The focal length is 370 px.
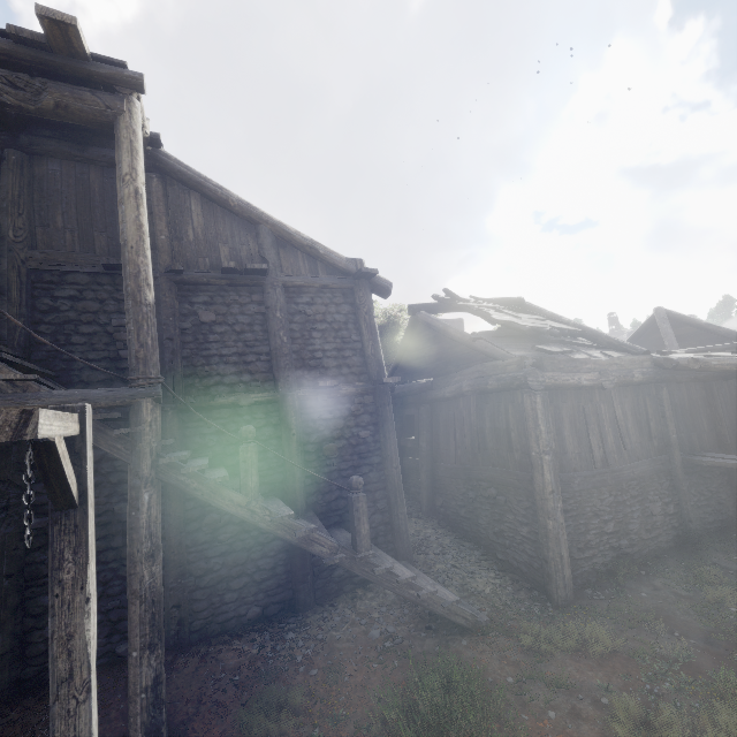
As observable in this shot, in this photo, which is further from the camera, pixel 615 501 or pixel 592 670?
pixel 615 501

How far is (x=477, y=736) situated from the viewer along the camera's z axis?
5016 millimetres

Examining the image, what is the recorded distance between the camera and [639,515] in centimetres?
951

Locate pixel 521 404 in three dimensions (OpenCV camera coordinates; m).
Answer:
(3.80, 0.90, 9.18)

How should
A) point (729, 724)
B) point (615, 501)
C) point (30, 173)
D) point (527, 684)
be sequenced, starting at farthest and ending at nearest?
point (615, 501) > point (30, 173) > point (527, 684) > point (729, 724)

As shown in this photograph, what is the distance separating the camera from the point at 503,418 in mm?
9641

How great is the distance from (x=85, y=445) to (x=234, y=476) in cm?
491

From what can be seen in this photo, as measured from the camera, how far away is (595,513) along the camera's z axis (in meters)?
8.98

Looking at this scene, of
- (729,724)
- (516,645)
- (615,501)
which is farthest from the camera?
(615,501)

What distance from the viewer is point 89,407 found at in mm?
3562

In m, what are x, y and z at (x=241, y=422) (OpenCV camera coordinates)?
(-2.85, 1.20, 8.26)

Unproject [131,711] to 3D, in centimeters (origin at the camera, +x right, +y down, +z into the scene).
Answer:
(-319, 462, 497)

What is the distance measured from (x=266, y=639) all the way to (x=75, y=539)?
553 centimetres

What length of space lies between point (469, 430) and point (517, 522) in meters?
2.79

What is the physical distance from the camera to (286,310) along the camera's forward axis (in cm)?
908

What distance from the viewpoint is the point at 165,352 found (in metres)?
7.83

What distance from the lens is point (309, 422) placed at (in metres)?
8.84

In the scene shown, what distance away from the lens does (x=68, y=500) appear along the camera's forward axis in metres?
3.19

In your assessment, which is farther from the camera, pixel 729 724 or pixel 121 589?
pixel 121 589

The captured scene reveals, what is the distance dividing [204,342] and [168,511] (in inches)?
141

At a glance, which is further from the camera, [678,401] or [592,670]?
[678,401]

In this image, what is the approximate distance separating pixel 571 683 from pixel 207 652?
20.8 feet

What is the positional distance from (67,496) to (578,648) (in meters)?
8.17
